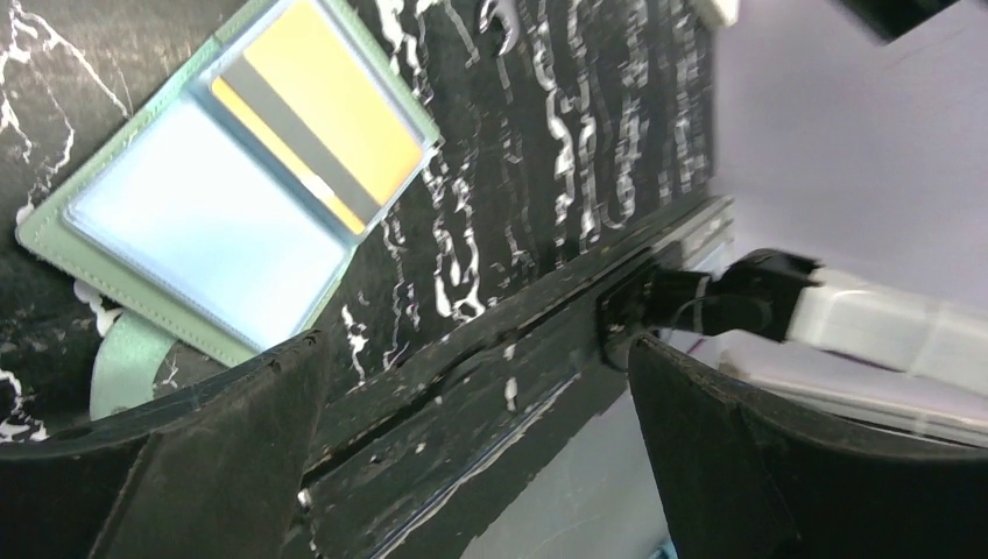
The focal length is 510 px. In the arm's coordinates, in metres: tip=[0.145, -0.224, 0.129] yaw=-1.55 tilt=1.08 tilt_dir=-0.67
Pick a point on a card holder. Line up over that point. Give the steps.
Card holder: pixel (217, 212)
Where the gripper would land: (291, 304)
Offset right in the image ~ -0.029 m
Offset up in the image ~ 0.040 m
Image right, in the arm's axes = (cos(yaw), sin(yaw)) = (cos(-1.55), sin(-1.55)) = (0.021, -1.000)
Image up, in the arm's axes = (-sin(yaw), cos(yaw)) = (1.000, 0.021)
Move = offset right * image right + offset up * image up = -0.029 * (0.021, -1.000) + 0.040 * (1.000, 0.021) = (0.039, 0.030) m
Target = tip + move = (0.145, -0.224) + (0.039, 0.030) = (0.184, -0.194) m
Distance to move = sqrt(0.039**2 + 0.030**2) = 0.049 m
Already lined up (within 0.02 m)? 0.049 >= 0.02, so no
